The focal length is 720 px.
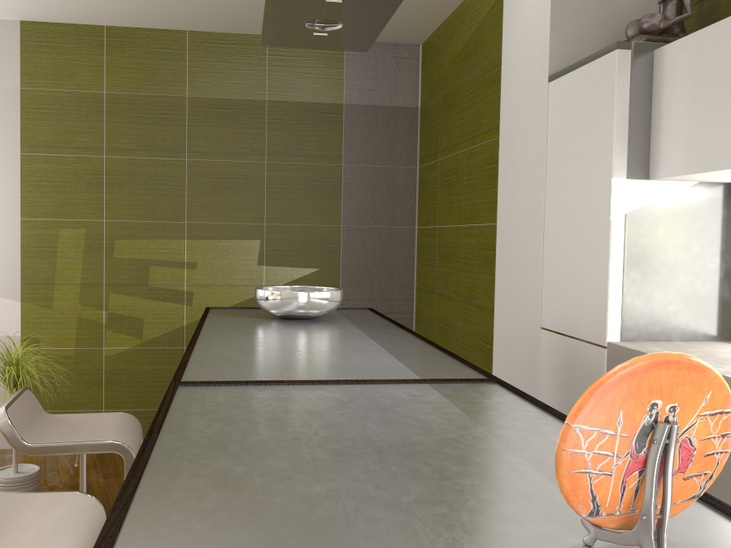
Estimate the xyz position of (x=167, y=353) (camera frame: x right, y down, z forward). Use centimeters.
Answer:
(-132, 53, 478)

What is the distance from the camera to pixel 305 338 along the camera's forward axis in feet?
6.70

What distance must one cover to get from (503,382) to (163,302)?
12.1 ft

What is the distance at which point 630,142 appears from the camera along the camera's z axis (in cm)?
243

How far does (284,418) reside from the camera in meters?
1.14

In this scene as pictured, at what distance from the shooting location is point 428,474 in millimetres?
888

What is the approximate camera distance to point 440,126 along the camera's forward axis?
14.7ft

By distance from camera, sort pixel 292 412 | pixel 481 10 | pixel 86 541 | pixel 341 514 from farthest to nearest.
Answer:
pixel 481 10 → pixel 86 541 → pixel 292 412 → pixel 341 514

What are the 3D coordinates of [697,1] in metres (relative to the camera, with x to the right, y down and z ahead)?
(1.25, -1.03, 2.75)

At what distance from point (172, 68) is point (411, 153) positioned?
1.68m

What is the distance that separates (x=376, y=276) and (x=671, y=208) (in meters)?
2.71

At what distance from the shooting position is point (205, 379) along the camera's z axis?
1433 mm

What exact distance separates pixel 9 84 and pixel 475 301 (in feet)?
10.6

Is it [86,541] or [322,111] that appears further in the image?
[322,111]

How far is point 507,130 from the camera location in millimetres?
3362

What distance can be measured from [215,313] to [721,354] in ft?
5.55

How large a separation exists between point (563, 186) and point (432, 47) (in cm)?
222

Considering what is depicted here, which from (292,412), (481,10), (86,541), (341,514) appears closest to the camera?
(341,514)

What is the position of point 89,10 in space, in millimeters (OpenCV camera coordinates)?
(-1668, -1587, 4302)

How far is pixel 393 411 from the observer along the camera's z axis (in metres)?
1.20

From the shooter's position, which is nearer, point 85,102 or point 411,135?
point 85,102

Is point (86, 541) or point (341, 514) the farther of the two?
point (86, 541)

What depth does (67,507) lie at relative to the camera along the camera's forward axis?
176 cm
